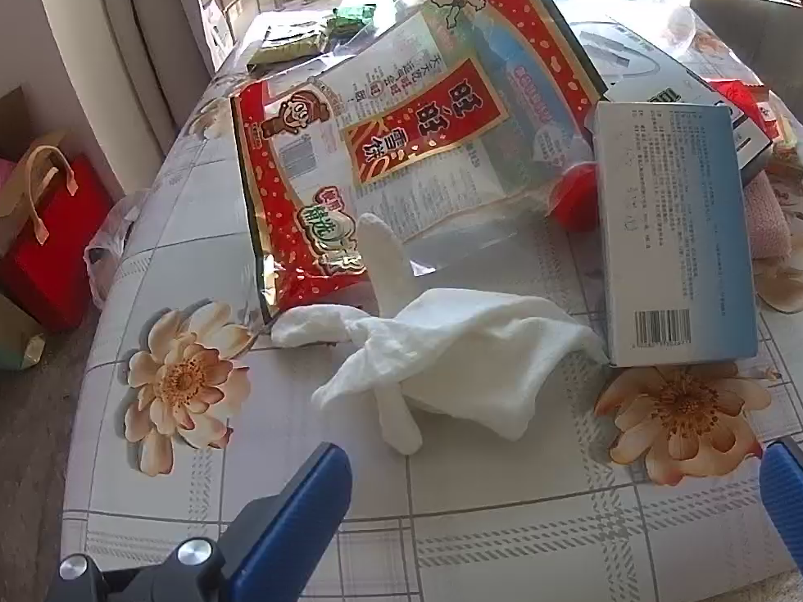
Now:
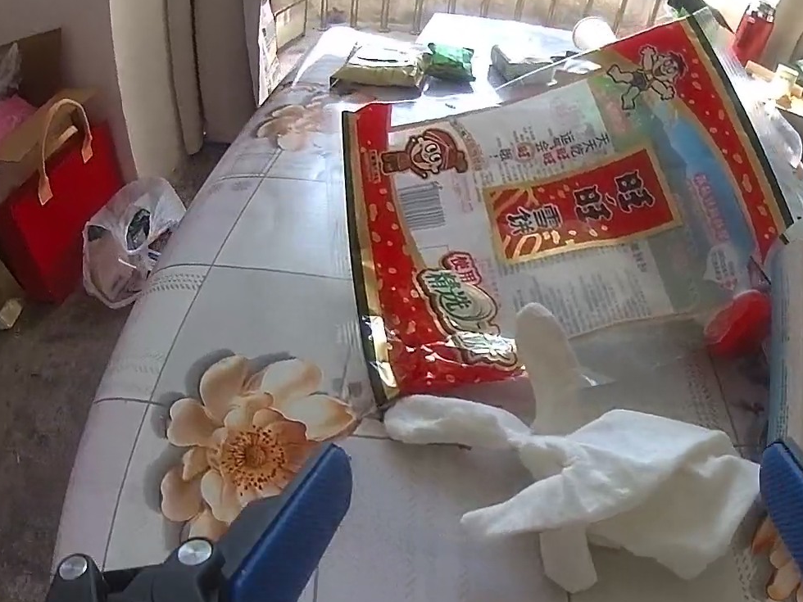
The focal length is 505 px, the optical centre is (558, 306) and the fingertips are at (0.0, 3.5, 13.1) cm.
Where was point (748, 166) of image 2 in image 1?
[555, 49]
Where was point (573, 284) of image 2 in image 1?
[414, 191]
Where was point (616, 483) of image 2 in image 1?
[406, 348]
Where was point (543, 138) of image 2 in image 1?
[390, 72]
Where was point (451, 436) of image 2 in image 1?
[314, 335]
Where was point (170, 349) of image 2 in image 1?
[128, 319]
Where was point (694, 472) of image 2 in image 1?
[490, 334]
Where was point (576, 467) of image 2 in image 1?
[374, 339]
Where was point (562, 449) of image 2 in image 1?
[366, 326]
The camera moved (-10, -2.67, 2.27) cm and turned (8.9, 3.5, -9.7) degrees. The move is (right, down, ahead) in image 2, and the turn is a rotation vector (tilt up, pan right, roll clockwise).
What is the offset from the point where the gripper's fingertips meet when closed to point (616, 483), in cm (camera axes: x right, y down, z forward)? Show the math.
Match in image 1: (406, 348)
Lens distortion: small
Corrected for the turn = (406, 348) rotated by (-8.9, -3.5, 9.7) degrees = (356, 400)
Shift in x = 356 - 616 = -260 px
Pixels from centre = 356 - 558 = -202 px
Depth = (focal length × move right - pixels from centre × move ahead) / shift = (505 × (-10) - (-202) × 2.27) / (-260) = (-5050 - (-458.54)) / (-260) = -4591.46 / (-260) = 17.7 cm
Right of the camera ≈ 2.1 cm
Down from the camera ≈ 6.5 cm
From the fingertips = (right, down, depth) - fingertips = (2.1, 6.5, 17.7) - (0.0, 3.5, 13.1) = (2.1, 3.0, 4.6) cm
Between the fingers? no
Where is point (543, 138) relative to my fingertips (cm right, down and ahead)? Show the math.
Match in image 1: (390, 72)
Lens distortion: too large to triangulate
Depth by eye ≈ 29.5 cm
Right of the camera ≈ -0.9 cm
Down from the camera ≈ -10.2 cm
From the fingertips = (right, down, depth) - fingertips = (-0.9, -10.2, 29.5) - (0.0, 3.5, 13.1) = (-0.9, -13.7, 16.4) cm
Between the fingers? no
